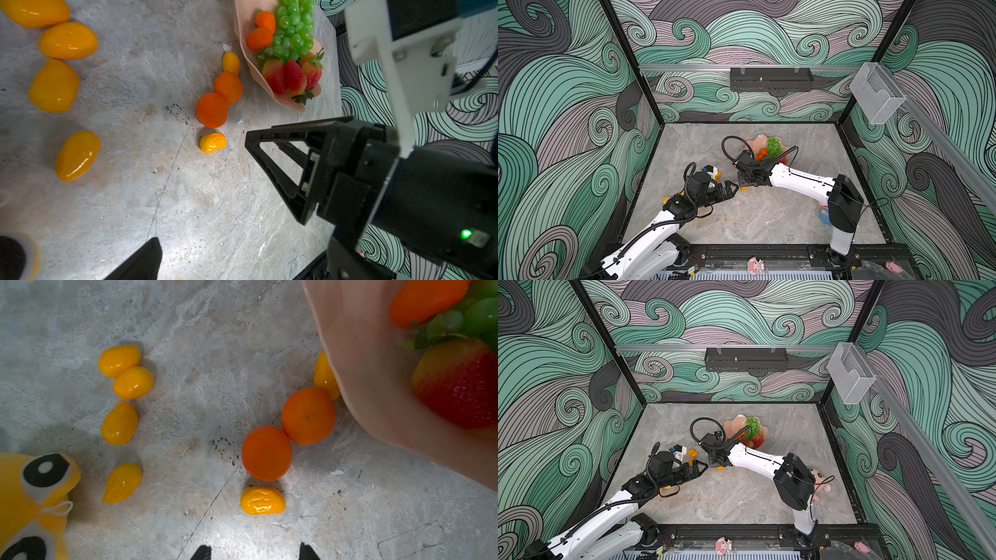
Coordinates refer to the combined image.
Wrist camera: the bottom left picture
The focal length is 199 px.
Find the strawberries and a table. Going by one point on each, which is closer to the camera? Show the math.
Strawberries: pixel (455, 385), depth ≈ 12.7 cm
Table: pixel (406, 544), depth ≈ 17.3 cm
Comparison: 12.7 < 17.3
Closer to the camera: strawberries
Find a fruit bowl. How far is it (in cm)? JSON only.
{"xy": [360, 345], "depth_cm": 15.6}
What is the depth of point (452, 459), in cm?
12.3
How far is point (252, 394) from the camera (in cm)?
18.8
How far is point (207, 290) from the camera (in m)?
0.192
